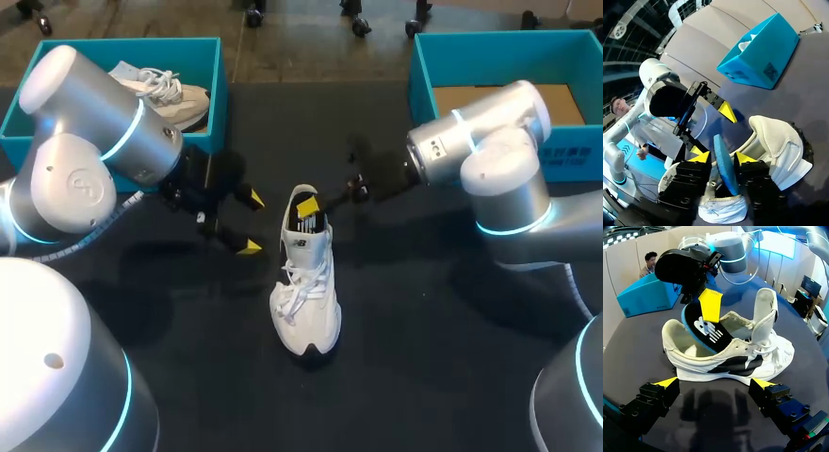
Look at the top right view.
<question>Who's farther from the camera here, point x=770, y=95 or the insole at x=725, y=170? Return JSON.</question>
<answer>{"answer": "point x=770, y=95"}</answer>
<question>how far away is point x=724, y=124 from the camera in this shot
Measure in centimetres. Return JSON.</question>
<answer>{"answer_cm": 42}</answer>
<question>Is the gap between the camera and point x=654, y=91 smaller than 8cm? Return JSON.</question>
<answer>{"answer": false}</answer>
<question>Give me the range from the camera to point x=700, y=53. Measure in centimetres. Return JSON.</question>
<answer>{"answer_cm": 150}</answer>
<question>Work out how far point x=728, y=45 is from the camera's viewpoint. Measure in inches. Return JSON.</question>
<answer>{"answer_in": 56}</answer>
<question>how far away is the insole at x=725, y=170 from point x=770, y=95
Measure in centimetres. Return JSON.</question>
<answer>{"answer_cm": 25}</answer>
